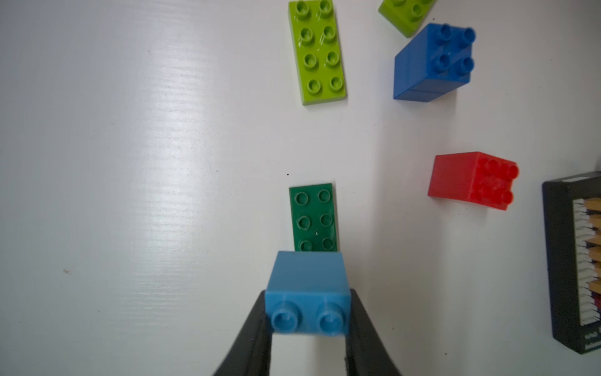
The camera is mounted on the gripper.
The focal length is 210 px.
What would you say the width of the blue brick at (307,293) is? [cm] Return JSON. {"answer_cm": 3.1}
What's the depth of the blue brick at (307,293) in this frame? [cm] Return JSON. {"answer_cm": 7.5}
